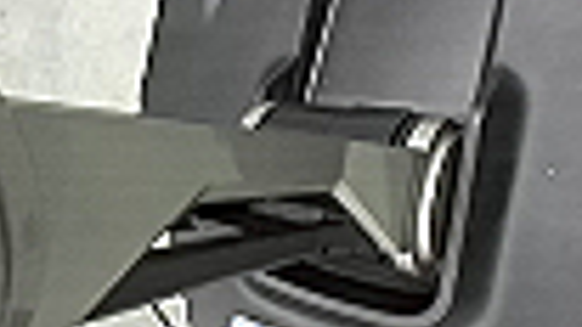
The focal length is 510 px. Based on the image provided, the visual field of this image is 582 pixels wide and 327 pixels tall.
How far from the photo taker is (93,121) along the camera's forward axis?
16.3 cm

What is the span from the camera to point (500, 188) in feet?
1.29

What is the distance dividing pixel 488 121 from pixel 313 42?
213 millimetres

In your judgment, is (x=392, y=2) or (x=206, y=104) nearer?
(x=392, y=2)

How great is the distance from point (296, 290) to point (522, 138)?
9.15 inches

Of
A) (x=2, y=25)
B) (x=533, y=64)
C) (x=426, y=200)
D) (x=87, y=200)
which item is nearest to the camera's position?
(x=87, y=200)

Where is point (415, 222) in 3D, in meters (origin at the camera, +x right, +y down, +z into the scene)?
(0.088, 0.042, 0.359)

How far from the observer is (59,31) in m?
1.14

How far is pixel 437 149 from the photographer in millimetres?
364

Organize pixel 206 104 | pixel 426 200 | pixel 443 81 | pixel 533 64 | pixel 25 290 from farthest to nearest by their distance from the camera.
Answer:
pixel 206 104 → pixel 443 81 → pixel 533 64 → pixel 426 200 → pixel 25 290

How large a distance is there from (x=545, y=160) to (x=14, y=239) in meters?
0.36

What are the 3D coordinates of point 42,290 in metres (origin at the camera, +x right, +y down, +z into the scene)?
(-0.073, 0.038, 0.152)

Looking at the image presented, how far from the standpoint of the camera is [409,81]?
19.36 inches

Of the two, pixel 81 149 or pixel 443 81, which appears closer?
pixel 81 149

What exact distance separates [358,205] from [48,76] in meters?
1.05

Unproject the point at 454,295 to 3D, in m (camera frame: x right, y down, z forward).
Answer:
(0.129, 0.105, 0.396)

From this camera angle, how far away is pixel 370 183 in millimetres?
319

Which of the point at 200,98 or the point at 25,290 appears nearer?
the point at 25,290

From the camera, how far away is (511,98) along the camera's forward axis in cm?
40.1

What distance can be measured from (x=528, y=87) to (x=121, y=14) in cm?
86.2

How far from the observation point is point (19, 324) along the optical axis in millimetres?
143

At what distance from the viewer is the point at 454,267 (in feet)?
1.25

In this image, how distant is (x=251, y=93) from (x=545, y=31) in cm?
28.9
